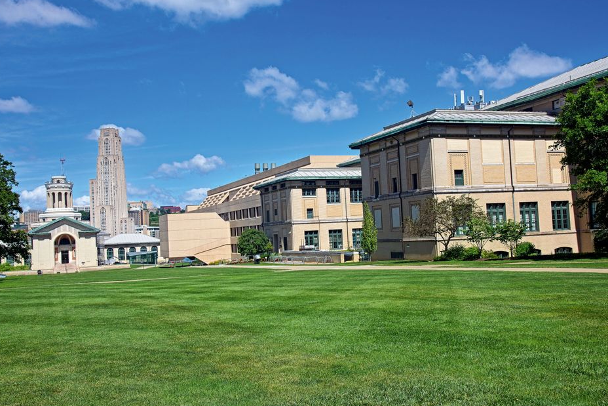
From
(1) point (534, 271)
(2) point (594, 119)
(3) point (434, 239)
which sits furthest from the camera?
(3) point (434, 239)

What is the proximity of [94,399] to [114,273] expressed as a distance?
5589 centimetres

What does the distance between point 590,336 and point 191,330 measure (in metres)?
9.02

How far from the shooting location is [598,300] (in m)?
15.3

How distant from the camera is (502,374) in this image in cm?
945

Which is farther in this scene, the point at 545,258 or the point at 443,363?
the point at 545,258

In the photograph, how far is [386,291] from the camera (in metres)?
20.4

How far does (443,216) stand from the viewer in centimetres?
4600

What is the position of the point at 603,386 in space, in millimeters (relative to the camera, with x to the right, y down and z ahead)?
(4386, 2690, 8571)

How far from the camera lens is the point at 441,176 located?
49658 millimetres

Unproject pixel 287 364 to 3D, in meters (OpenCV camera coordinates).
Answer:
(-0.31, 3.00, 10.88)

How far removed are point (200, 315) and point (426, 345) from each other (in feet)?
25.3

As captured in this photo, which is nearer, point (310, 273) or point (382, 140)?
point (310, 273)

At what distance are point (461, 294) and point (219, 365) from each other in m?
9.74

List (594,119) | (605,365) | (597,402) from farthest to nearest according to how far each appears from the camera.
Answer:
1. (594,119)
2. (605,365)
3. (597,402)

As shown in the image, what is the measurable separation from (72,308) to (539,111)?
49172 mm

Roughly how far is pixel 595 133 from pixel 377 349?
29536 millimetres

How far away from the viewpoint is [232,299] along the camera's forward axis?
20.8 metres

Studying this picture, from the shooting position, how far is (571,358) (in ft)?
32.9

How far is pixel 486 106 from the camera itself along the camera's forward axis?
71010mm

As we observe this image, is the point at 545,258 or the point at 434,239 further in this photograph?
the point at 434,239

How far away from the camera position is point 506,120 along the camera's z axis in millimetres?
51580

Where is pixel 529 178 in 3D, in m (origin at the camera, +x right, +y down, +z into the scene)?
(20.30, -2.24, 52.43)
